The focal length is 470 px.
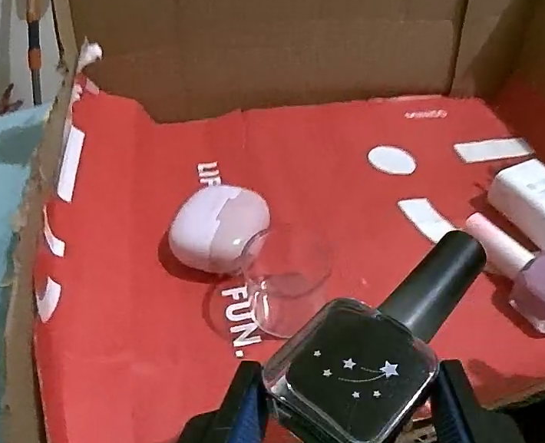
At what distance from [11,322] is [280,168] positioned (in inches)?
7.78

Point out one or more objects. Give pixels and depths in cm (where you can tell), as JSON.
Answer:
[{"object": "black nail polish bottle", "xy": [360, 385], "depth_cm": 10.3}, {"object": "white charger", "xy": [544, 204], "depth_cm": 23.9}, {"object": "lilac earbud case", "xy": [218, 227], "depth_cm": 22.5}, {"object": "clear lid", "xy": [287, 285]}, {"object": "cardboard tray", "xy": [275, 16], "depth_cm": 30.5}, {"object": "pink nail polish bottle", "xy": [544, 285], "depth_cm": 20.5}]

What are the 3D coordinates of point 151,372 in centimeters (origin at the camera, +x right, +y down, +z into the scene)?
(-5.3, 6.3, 19.0)

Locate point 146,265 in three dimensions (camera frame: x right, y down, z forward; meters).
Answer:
(-0.065, 0.021, 0.235)

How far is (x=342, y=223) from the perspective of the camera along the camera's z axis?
10.33 inches

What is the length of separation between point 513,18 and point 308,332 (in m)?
0.346

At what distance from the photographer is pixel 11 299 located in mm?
147

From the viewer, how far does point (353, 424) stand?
3.82 inches

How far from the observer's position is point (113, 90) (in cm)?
31.3

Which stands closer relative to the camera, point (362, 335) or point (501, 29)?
point (362, 335)

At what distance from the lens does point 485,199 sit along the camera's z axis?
0.283 metres

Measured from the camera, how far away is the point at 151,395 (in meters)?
0.181

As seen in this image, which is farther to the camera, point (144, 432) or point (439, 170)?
point (439, 170)

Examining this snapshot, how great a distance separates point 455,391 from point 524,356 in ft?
0.429

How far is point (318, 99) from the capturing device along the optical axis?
35.7cm

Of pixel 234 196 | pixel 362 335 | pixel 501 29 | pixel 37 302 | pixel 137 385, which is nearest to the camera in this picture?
pixel 362 335

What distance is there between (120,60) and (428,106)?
23.9 centimetres

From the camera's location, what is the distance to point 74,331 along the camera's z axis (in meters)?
0.184
